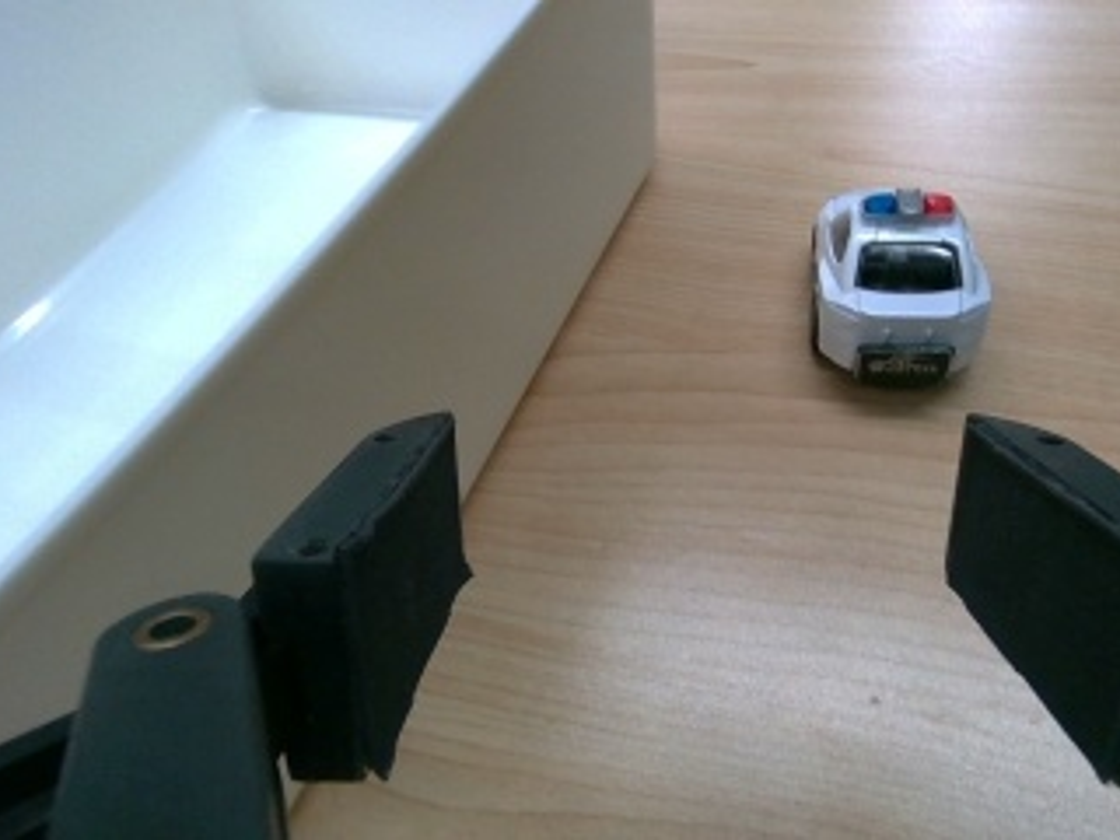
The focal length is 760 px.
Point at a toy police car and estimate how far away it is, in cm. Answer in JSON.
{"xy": [901, 278], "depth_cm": 17.9}
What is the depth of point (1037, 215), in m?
0.227
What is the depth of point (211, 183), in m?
0.287
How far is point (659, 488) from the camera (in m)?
0.186
